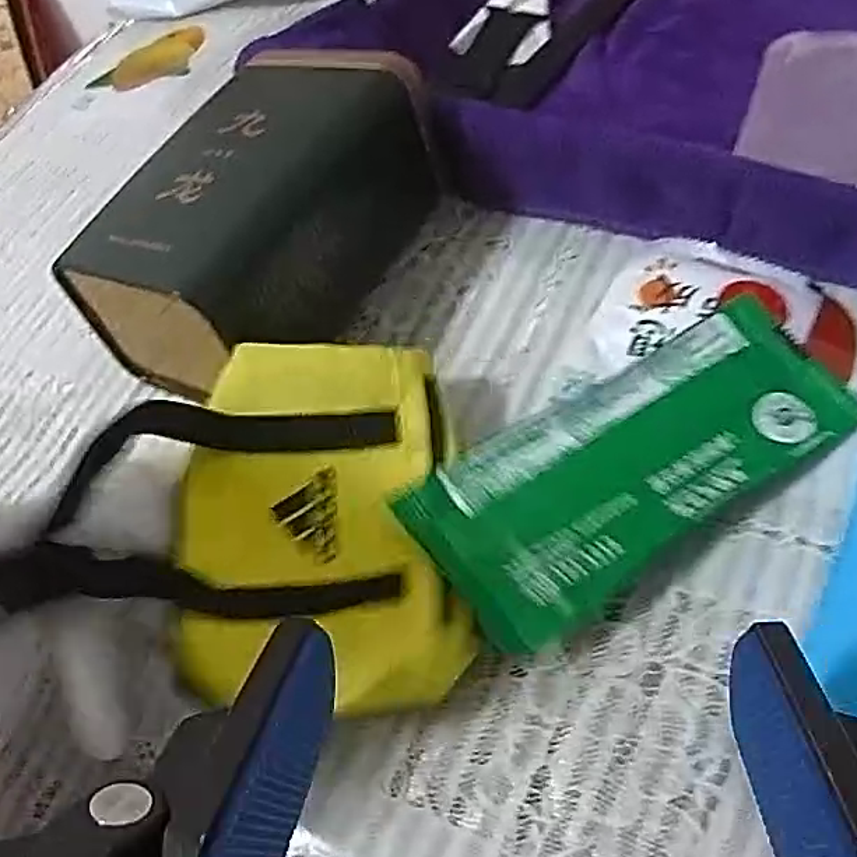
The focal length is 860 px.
Does the green pack fall inside the left half of the frame?
no
Relative to the purple towel at 627,146, is steering to the left a move away from or toward it?
away from
